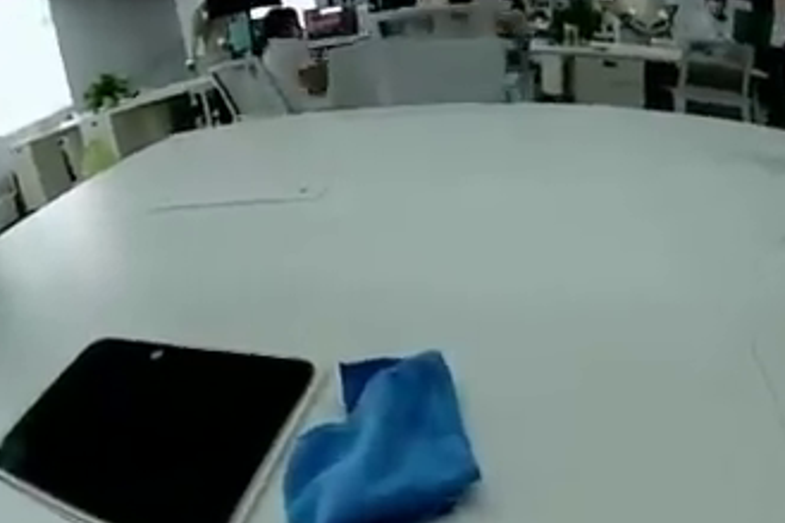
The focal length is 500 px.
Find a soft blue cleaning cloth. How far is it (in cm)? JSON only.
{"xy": [371, 476], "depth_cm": 23.1}
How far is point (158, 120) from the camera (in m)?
3.878
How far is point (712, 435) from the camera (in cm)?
23.1
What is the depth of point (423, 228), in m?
0.499
